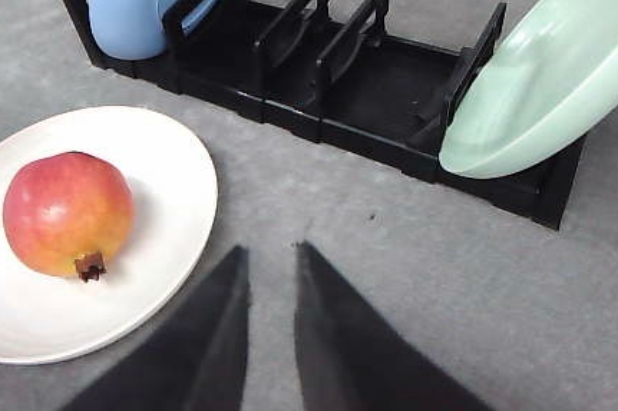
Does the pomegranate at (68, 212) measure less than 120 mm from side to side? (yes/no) yes
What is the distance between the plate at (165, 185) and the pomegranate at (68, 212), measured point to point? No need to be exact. About 94 mm.
